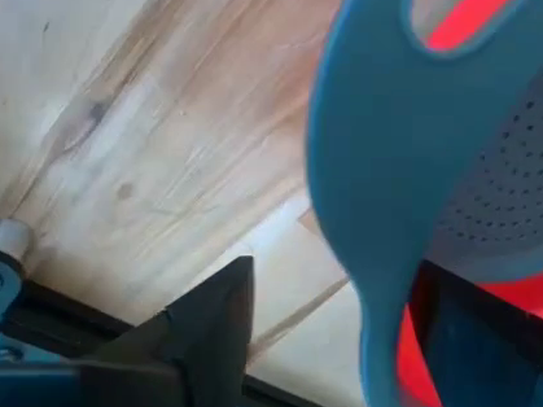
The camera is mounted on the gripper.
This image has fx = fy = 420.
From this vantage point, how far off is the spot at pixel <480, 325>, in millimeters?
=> 66 millimeters.
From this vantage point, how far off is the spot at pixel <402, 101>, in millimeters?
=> 63 millimeters.
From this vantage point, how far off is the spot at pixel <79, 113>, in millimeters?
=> 139 millimeters.
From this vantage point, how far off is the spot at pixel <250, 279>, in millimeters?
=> 94 millimeters.
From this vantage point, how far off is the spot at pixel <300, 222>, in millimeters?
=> 181 millimeters.
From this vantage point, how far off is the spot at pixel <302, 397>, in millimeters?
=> 261 millimeters.
